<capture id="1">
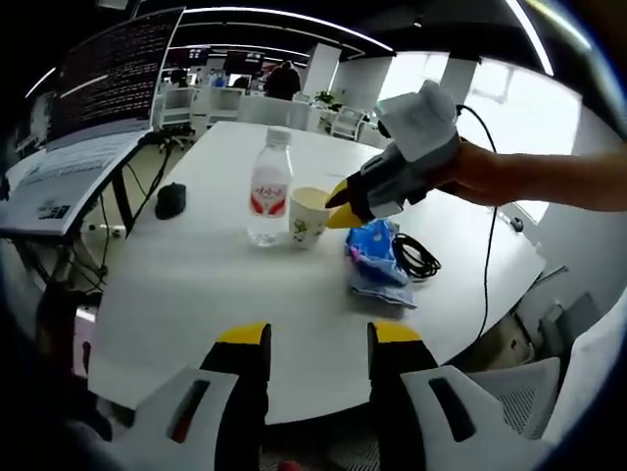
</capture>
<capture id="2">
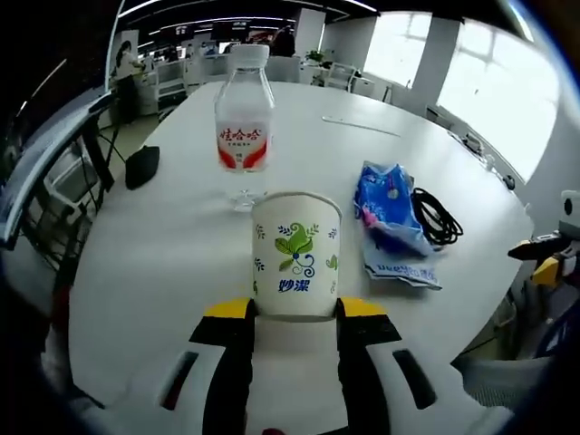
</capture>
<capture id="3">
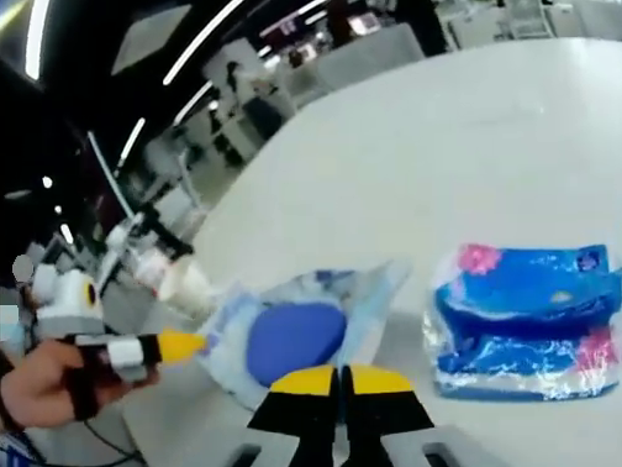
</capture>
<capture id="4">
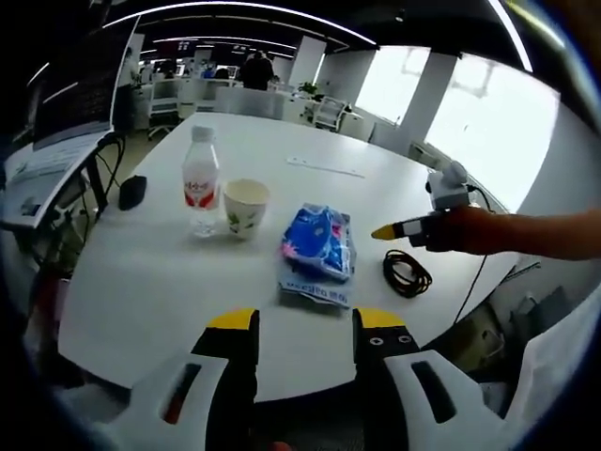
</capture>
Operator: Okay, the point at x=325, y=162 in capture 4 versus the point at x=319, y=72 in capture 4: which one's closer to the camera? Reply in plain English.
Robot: Comparing how far the point at x=325, y=162 in capture 4 and the point at x=319, y=72 in capture 4 are from the camera, the nearer is the point at x=325, y=162 in capture 4.
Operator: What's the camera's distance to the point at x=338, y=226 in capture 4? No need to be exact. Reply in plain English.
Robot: The depth of the point at x=338, y=226 in capture 4 is 376 mm.
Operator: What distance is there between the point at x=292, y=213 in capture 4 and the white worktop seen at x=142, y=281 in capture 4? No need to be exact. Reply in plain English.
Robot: The Euclidean distance from the point at x=292, y=213 in capture 4 to the white worktop seen at x=142, y=281 in capture 4 measures 304 mm.
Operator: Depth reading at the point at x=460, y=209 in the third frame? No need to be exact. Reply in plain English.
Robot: The camera is separated from the point at x=460, y=209 in the third frame by 218 mm.
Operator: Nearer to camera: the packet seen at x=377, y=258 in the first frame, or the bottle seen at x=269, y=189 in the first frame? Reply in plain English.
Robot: Of the bottle seen at x=269, y=189 in the first frame and the packet seen at x=377, y=258 in the first frame, the one nearer the lens is the bottle.
